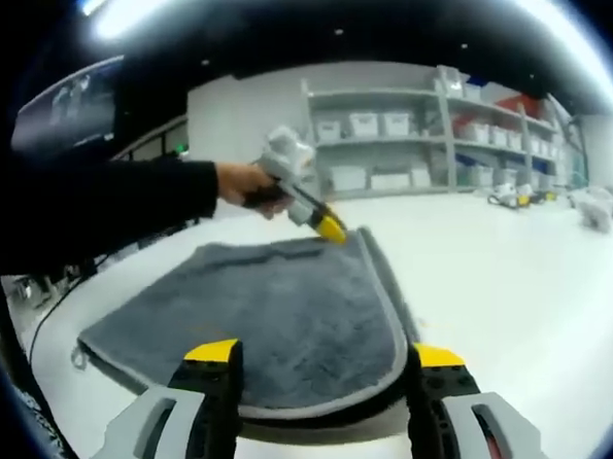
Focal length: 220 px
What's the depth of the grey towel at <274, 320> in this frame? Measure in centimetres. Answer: Roughly 18.8 cm.
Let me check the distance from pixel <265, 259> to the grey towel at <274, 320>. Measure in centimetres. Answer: Roughly 16.5 cm.
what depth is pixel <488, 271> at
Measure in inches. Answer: Roughly 8.2 in.
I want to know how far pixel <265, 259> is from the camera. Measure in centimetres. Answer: Roughly 34.5 cm.
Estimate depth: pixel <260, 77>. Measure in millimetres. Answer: Roughly 2816 mm.
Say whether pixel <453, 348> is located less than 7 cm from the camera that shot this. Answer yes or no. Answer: No.
